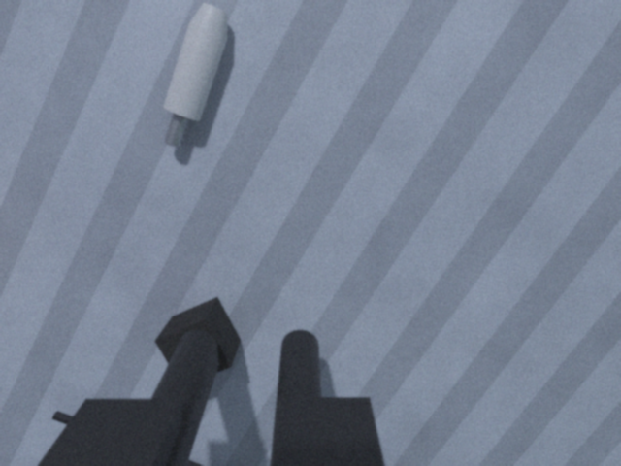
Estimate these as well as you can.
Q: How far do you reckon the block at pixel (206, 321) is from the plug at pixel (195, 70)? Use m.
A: 0.082 metres
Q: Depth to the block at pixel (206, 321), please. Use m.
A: 0.154 metres
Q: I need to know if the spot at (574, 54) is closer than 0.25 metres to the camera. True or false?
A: true
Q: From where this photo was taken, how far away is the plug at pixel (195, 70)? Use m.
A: 0.141 metres
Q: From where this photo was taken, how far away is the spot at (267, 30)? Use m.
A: 0.149 metres
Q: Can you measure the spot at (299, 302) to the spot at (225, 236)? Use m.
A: 0.038 metres
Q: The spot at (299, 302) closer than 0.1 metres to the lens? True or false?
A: false
